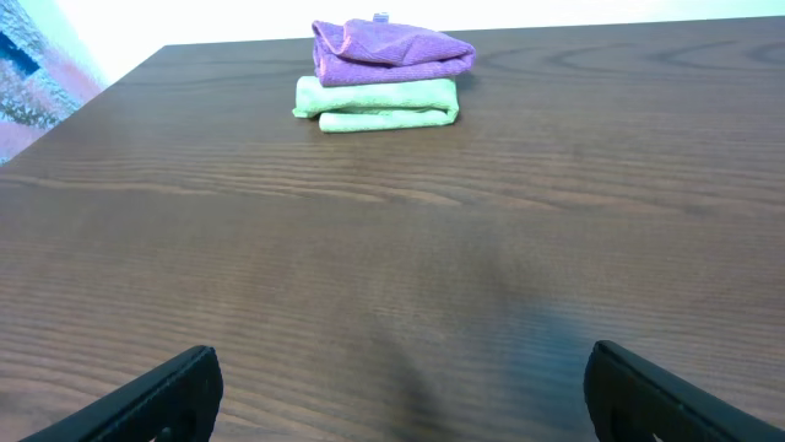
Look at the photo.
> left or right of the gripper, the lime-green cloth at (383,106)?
Left
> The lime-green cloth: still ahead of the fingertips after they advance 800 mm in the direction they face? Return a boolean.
False
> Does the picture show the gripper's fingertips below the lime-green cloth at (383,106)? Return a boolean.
True
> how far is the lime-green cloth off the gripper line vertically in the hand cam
3 mm up
